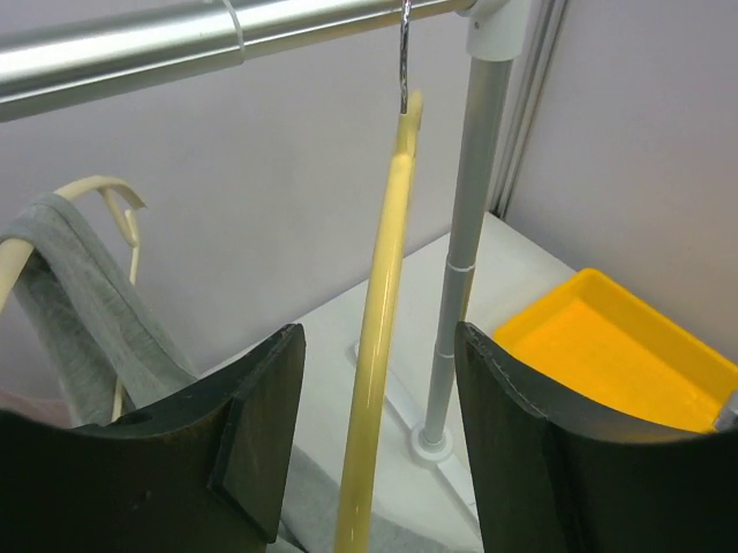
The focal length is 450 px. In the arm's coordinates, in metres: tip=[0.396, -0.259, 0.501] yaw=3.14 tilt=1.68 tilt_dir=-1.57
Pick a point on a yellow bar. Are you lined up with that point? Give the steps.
Yellow bar: at (362, 442)
Spot straight below the gripper: (377, 378)
Offset right in the picture ~ -0.005 m
Offset up in the picture ~ -0.020 m
Picture right, in the arm's axes = (cos(yaw), sin(yaw)) = (cos(3.14), sin(3.14)) = (-1.000, 0.002)
Picture up, in the arm's axes = (-sin(yaw), cos(yaw)) = (-0.002, -1.000)
Move = offset right * picture right + offset up * picture up = -0.005 * (-1.000, 0.002) + (-0.020) * (-0.002, -1.000) = (0.005, 0.020) m
Target = tip + move = (0.396, -0.259) + (0.005, 0.020) = (0.401, -0.239) m
Distance to move = sqrt(0.005**2 + 0.020**2) = 0.021 m
Lined up (within 0.02 m)? 0.021 >= 0.02, so no
